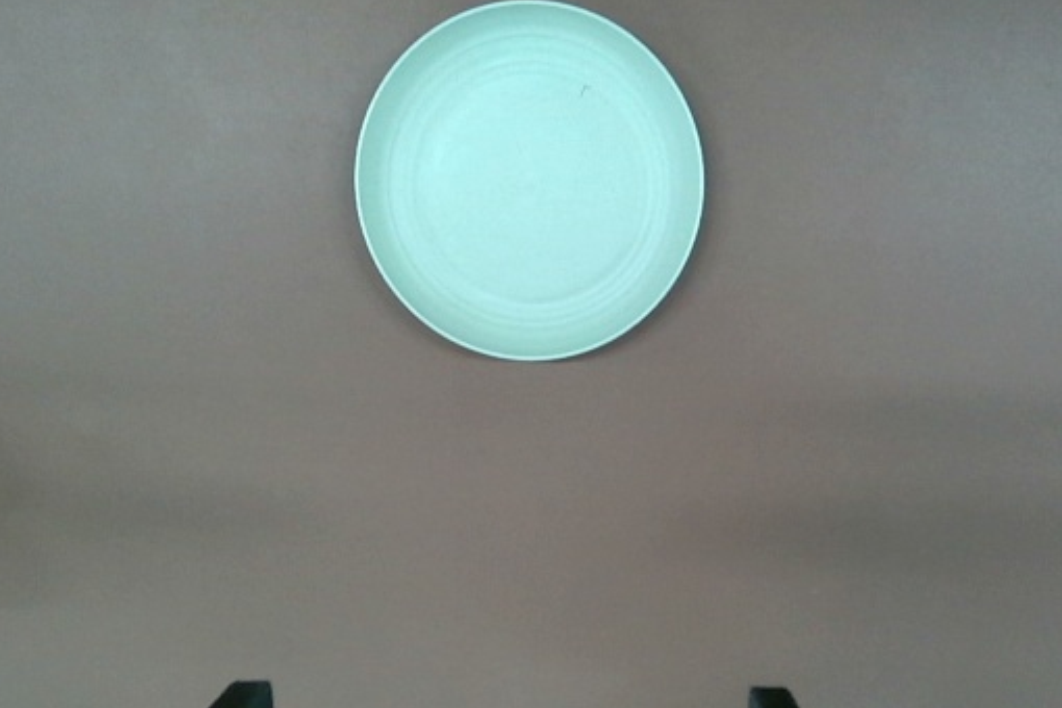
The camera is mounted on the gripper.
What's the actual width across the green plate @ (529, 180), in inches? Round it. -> Probably around 9 in.
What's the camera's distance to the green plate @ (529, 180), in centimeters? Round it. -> Maybe 54 cm.
